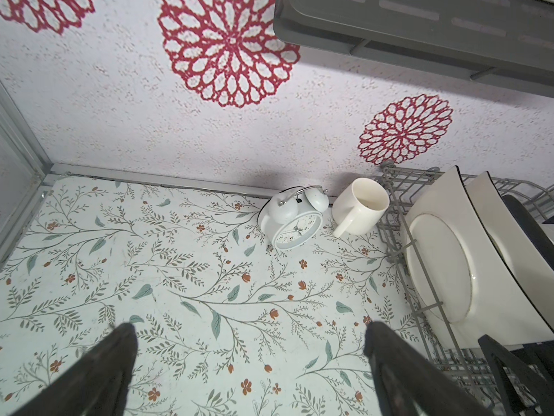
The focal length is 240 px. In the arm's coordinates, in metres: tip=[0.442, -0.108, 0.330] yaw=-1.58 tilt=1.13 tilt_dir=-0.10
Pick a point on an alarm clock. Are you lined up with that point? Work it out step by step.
Alarm clock: at (290, 216)
Going straight down, the gripper lands at: (221, 378)
Error right in the image: about 0.082 m
Error up in the image: about 0.184 m
Image right, in the arm's axes = (cos(yaw), sin(yaw)) = (cos(-1.58), sin(-1.58)) = (-0.009, -1.000)
Image up, in the arm's axes = (-sin(yaw), cos(yaw)) = (1.000, -0.009)
Move = error right * image right + error up * image up = 0.082 * (-0.009, -1.000) + 0.184 * (1.000, -0.009) = (0.183, -0.084) m
Goal = tip + move = (0.442, -0.108) + (0.183, -0.084) = (0.625, -0.192) m
Length of the move = sqrt(0.183^2 + (-0.084)^2) = 0.201 m
Lined up (within 0.02 m)? 0.201 >= 0.02, so no
